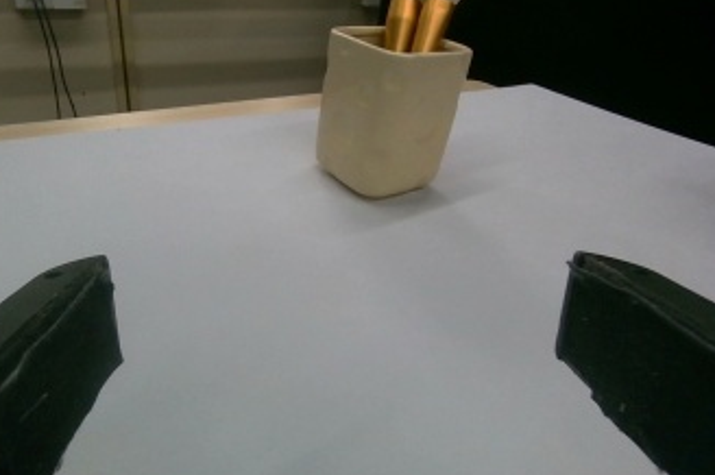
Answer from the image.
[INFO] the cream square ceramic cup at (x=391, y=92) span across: 9.4 centimetres
